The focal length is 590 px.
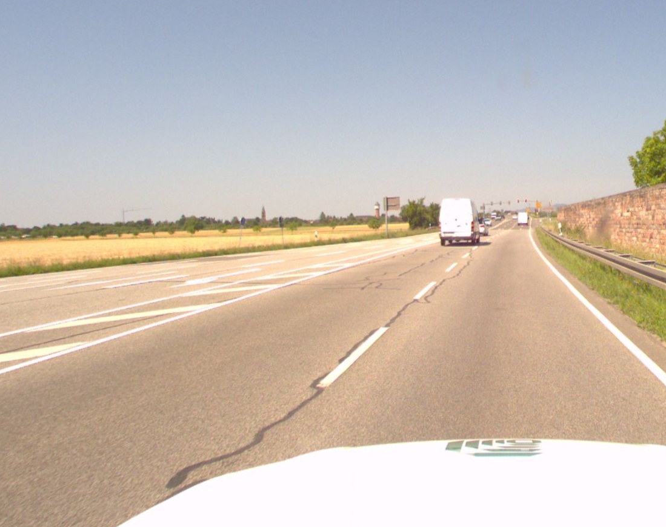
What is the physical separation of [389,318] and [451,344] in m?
2.16

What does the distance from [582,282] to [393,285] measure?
4.46 metres

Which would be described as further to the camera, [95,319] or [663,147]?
[663,147]

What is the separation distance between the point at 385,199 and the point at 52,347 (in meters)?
71.9

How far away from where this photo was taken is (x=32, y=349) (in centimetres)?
836

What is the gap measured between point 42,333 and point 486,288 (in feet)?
25.7

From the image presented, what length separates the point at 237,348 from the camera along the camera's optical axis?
301 inches

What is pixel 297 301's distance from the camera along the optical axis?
38.8 feet

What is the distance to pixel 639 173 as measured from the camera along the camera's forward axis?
816 inches

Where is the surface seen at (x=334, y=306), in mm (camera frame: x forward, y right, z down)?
(10909, 122, 752)

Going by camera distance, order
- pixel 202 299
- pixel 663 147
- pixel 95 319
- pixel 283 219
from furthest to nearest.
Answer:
1. pixel 283 219
2. pixel 663 147
3. pixel 202 299
4. pixel 95 319

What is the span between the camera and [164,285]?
15.7m

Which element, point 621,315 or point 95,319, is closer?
point 621,315

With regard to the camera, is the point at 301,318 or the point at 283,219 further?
the point at 283,219

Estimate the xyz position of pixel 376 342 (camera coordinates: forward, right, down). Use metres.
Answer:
(7.47, 0.59, 0.97)

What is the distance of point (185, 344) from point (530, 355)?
4.30m

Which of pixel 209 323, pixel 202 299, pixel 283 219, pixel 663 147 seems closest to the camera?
pixel 209 323

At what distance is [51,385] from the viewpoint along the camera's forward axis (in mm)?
6564

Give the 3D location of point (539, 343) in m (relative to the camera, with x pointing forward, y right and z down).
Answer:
(6.86, 2.51, 0.98)

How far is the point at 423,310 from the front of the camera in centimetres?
989

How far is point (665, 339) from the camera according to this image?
673 centimetres

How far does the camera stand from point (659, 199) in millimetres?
15953

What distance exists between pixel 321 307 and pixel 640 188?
13.1 metres
